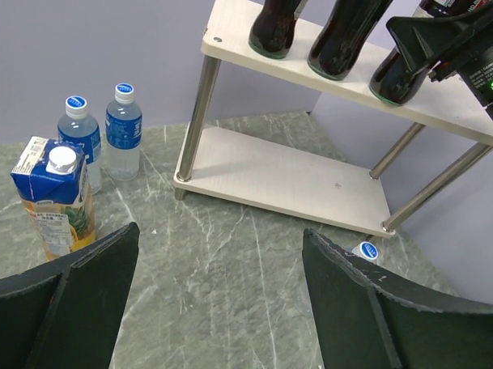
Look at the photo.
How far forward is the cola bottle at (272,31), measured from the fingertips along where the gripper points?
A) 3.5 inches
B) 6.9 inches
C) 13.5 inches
C) 13.5 inches
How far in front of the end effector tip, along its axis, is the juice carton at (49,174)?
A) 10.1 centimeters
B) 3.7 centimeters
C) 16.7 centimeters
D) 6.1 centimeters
C) 16.7 centimeters
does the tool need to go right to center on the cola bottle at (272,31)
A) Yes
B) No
A) Yes
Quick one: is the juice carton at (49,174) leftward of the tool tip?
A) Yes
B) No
A) Yes
